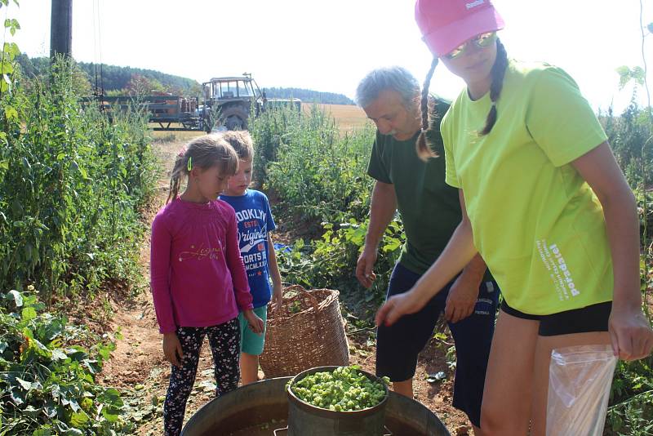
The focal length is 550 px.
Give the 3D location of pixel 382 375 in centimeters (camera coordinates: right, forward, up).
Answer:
(25, 245, -70)

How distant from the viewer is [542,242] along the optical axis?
1.49 metres

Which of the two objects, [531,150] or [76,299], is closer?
[531,150]

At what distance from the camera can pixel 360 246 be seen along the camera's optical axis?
4.87m

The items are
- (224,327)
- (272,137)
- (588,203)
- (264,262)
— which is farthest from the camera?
(272,137)

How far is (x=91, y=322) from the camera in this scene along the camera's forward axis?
3.81 m

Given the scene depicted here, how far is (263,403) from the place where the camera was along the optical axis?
204cm

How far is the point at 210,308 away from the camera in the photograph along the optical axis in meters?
2.29

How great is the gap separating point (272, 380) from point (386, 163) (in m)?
1.07

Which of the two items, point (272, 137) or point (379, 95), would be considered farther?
point (272, 137)

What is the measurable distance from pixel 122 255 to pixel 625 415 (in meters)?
3.91

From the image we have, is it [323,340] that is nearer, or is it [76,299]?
[323,340]

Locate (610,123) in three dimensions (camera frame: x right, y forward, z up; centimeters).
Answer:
(459, 893, 152)

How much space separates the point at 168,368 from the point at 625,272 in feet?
9.53

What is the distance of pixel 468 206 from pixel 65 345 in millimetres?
2547

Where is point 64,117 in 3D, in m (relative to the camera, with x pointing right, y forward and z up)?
(-1.78, 3.75, 0.68)

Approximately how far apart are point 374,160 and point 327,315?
1016 millimetres

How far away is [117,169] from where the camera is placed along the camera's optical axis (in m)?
5.48

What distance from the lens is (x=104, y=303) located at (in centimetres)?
404

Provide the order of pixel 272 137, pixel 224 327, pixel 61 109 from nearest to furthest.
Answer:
pixel 224 327 < pixel 61 109 < pixel 272 137

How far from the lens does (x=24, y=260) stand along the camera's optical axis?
3.25m

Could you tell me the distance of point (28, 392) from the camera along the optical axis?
232cm

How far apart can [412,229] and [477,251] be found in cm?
49
